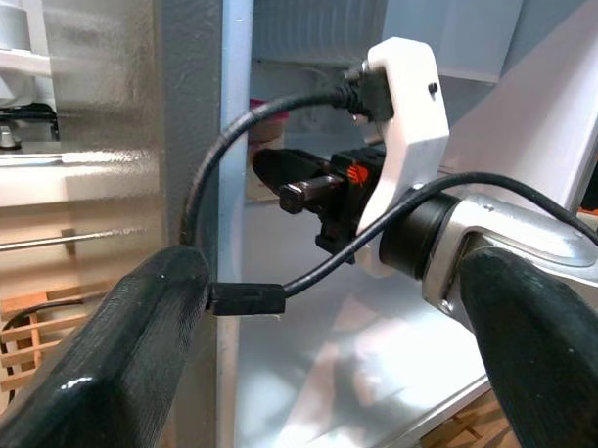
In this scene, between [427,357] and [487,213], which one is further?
[427,357]

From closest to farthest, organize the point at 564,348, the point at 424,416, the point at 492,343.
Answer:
the point at 564,348 → the point at 492,343 → the point at 424,416

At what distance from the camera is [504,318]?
0.08 meters

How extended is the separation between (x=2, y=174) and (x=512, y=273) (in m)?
0.57

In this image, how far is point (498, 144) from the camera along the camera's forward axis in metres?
0.42

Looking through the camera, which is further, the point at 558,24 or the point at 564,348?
the point at 558,24

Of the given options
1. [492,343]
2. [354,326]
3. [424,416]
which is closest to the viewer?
[492,343]

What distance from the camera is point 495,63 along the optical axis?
1.295ft

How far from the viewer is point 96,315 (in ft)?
0.21

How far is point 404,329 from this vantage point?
45.1cm

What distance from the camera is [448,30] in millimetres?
333

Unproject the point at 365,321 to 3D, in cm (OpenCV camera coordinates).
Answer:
(7.6, 11.2, 45.6)

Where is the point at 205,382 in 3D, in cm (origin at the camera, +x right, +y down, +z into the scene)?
(-4.6, 7.7, 19.1)

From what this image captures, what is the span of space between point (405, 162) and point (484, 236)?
0.155 ft

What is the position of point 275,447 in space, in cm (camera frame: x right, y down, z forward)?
(-1.8, 17.3, 30.3)

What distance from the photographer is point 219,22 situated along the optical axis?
0.437 ft

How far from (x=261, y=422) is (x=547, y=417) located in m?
0.30

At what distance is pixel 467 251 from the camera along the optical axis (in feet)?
0.58

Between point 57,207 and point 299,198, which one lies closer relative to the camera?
point 299,198

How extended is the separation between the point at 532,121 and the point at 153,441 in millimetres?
439

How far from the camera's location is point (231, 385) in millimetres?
196

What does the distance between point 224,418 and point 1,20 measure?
0.78 m

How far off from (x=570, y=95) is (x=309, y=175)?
11.71 inches
